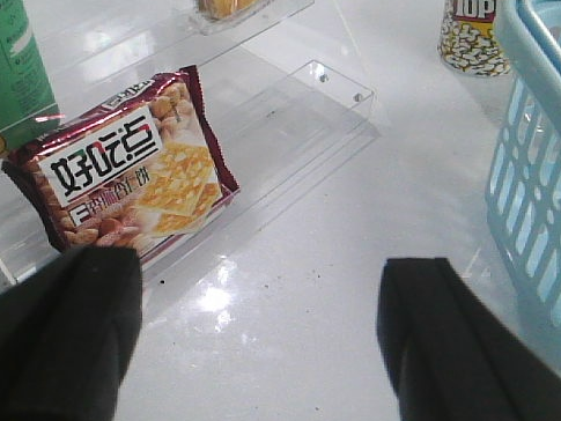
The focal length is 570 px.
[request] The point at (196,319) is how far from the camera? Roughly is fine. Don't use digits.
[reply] four hundred sixteen millimetres
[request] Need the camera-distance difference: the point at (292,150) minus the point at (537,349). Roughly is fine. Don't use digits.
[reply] one hundred twenty-four millimetres
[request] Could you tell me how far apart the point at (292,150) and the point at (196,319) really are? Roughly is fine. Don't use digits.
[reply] one hundred eighty-nine millimetres
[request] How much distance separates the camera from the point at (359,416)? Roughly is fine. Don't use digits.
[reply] three hundred seventy-four millimetres
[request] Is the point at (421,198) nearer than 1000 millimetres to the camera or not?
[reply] yes
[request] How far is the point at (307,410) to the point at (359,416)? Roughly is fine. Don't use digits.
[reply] thirty-three millimetres
